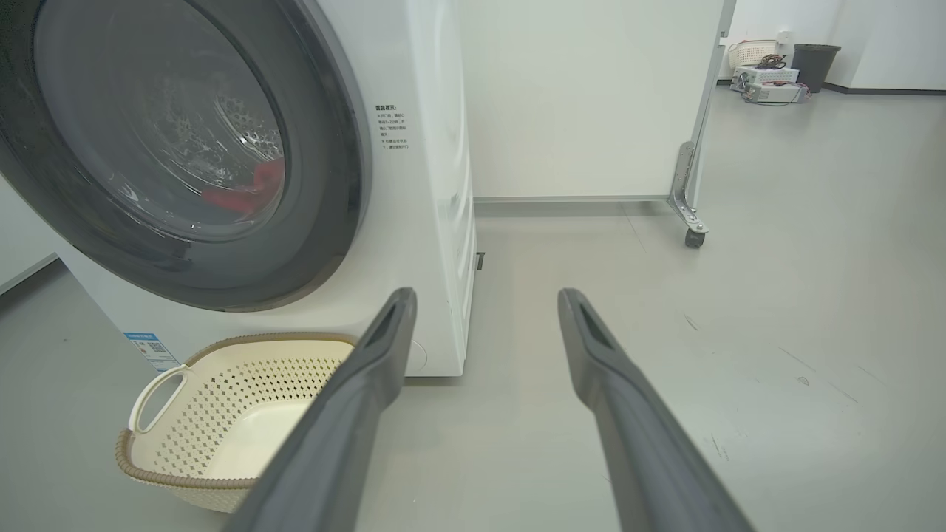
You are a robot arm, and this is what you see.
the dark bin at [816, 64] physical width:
20.8 cm
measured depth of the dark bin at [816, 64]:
194.4 cm
